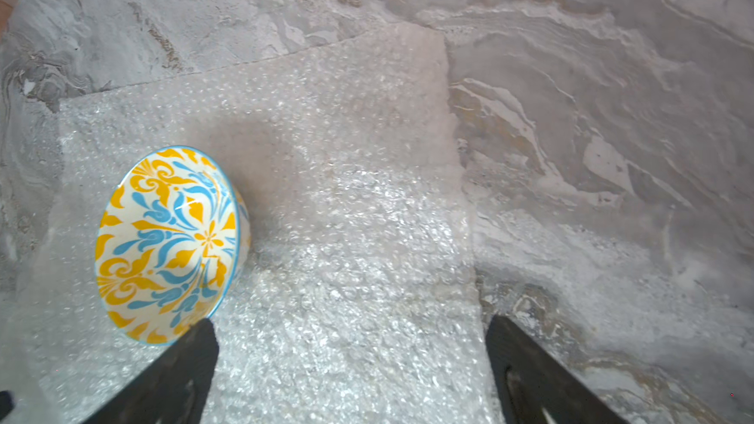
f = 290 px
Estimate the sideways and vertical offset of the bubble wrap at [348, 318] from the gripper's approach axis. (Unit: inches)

left 0.3, down 3.7

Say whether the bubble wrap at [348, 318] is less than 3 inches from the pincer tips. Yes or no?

no

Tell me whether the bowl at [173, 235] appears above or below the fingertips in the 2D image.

above

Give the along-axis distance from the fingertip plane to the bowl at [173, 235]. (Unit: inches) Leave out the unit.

4.6

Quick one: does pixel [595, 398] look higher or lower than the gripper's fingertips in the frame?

lower

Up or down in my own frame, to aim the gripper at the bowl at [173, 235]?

down

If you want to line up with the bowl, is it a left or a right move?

left

